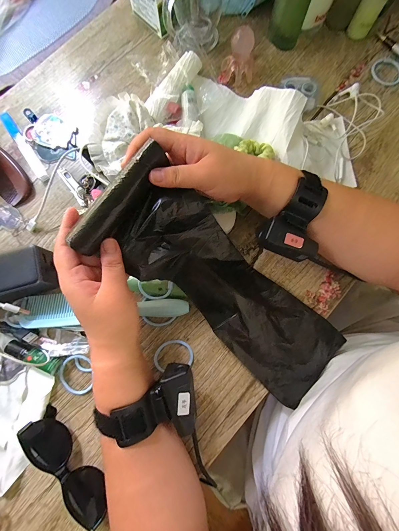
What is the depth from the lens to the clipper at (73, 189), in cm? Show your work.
Edges: (60, 168), (87, 206)
Physical span across the view ≈ 6.9 cm
Apparent span = sqrt((87 - 60)^2 + (206 - 168)^2) = 47 px
Focal length ≈ 250 px
Distance from the camera = focal length * physical span / apparent span = 250 * 6.9 / 47 = 36.7 cm
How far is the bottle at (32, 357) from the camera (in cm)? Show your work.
Edges: (6, 344), (59, 368)
Physical span across the view ≈ 7.2 cm
Apparent span = sqrt((59 - 6)^2 + (368 - 344)^2) = 58 px
Distance from the camera = focal length * physical span / apparent span = 250 * 7.2 / 58 = 31.0 cm
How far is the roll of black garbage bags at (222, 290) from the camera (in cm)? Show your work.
Edges: (107, 188), (321, 375)
Physical span across the view ≈ 34.2 cm
Apparent span = sqrt((321 - 107)^2 + (375 - 188)^2) = 284 px
Distance from the camera = focal length * physical span / apparent span = 250 * 34.2 / 284 = 30.1 cm
